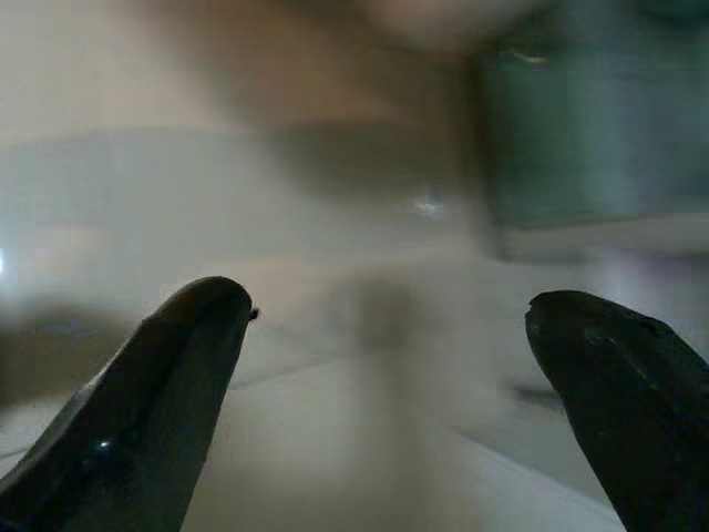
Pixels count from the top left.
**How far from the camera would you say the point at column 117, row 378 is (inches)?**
2.5 inches.

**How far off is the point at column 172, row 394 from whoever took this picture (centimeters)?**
6.7 centimeters.

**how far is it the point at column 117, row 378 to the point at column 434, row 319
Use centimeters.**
82.1 centimeters.

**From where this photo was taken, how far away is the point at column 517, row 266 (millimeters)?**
953 millimeters.

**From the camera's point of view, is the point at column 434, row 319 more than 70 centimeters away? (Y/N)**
Y.

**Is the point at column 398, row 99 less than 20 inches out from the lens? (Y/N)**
N.

